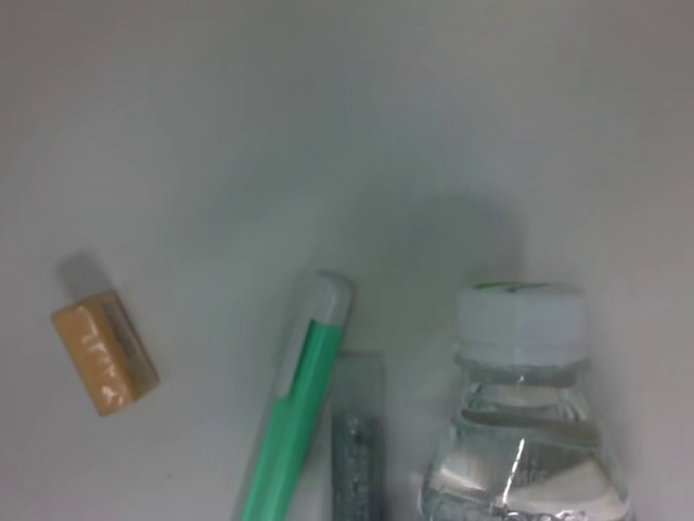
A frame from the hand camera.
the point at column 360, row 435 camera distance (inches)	7.7
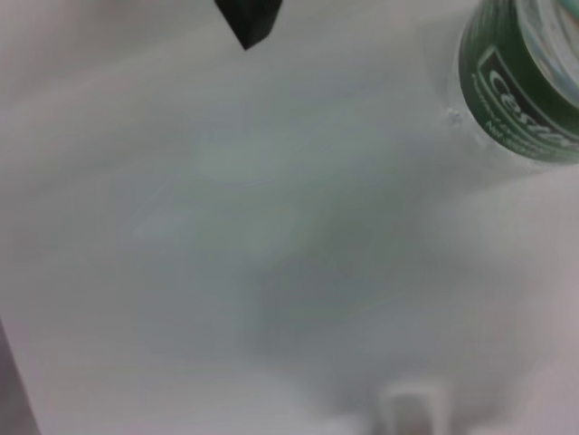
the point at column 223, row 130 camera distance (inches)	7.8
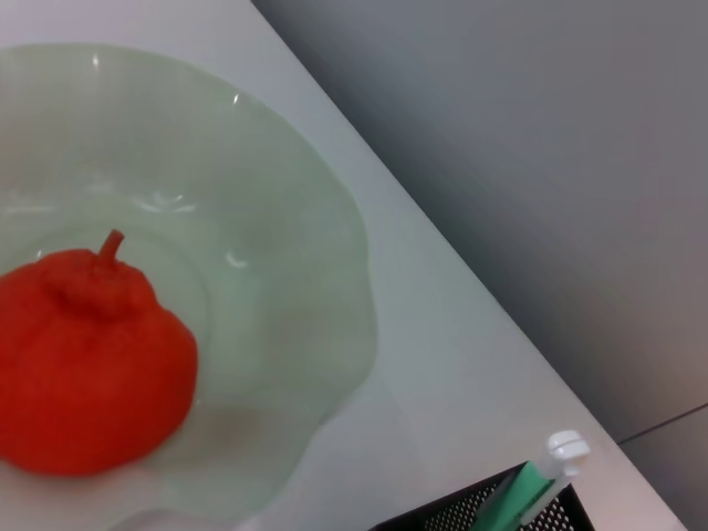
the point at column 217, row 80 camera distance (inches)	12.8
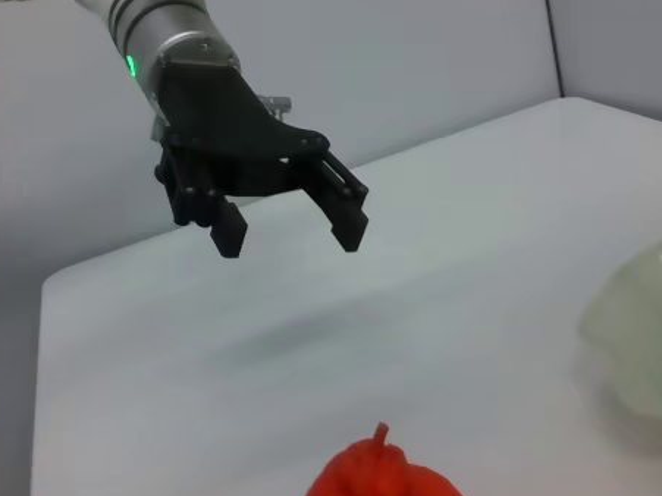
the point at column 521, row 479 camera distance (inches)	17.9
